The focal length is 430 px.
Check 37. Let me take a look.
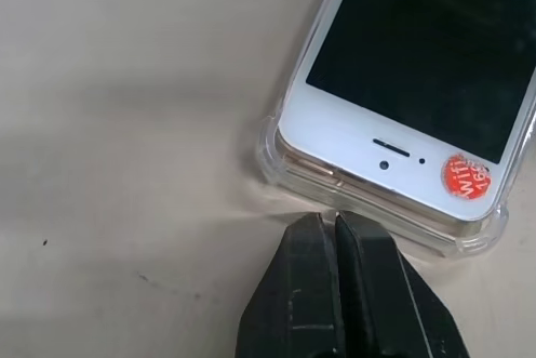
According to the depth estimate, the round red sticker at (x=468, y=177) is 9.9 cm from the camera.
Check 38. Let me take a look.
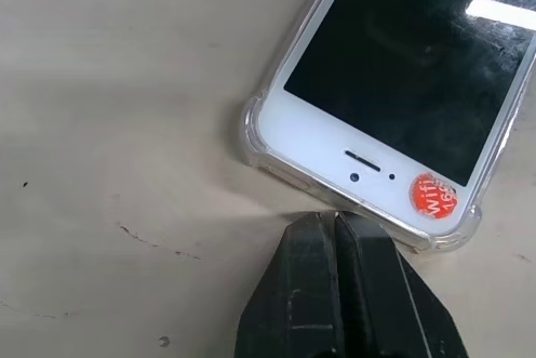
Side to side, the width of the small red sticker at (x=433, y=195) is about 1.1 cm.
